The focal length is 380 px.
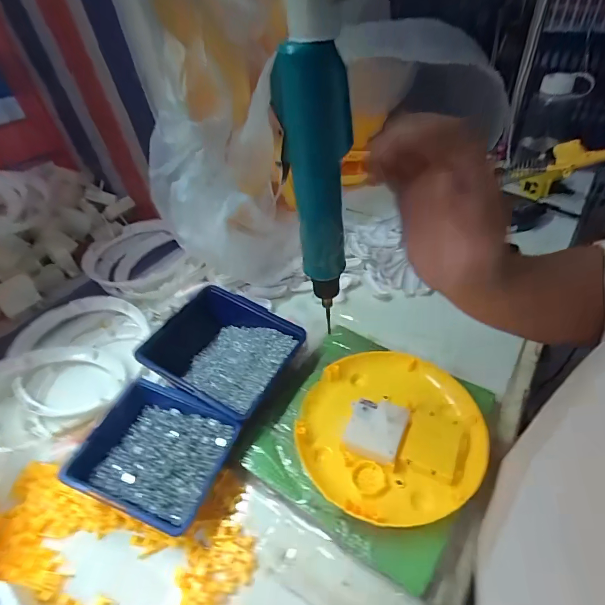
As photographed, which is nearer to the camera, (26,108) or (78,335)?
(78,335)

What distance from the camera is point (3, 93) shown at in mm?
720

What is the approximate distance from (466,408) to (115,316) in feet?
1.63

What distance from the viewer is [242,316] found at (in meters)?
0.52

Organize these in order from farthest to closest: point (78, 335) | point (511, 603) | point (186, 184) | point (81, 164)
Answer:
1. point (81, 164)
2. point (78, 335)
3. point (186, 184)
4. point (511, 603)

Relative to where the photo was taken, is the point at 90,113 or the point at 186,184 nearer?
the point at 186,184

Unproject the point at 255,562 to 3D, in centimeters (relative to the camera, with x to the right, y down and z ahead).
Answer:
(-4.3, 23.6, 34.2)

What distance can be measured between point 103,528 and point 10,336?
338 mm

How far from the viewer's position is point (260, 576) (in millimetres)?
335

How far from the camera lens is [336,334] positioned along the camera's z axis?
512 millimetres

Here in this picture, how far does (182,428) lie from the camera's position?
0.41 meters

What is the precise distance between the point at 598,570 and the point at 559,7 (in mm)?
1467

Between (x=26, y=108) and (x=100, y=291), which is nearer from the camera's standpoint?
(x=100, y=291)

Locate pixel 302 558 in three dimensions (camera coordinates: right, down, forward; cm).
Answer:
(0.0, 23.4, 34.4)

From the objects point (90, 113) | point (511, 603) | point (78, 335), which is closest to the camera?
point (511, 603)

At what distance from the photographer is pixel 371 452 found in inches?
14.42

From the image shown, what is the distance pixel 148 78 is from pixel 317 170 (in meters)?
0.41

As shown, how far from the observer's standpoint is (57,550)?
0.36 metres

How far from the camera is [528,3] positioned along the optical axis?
75.5cm

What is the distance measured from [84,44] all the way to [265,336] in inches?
20.93

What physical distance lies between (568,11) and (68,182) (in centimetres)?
148.0

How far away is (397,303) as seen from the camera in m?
0.57

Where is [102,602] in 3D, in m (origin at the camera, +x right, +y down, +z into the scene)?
(-0.176, 0.265, 0.333)
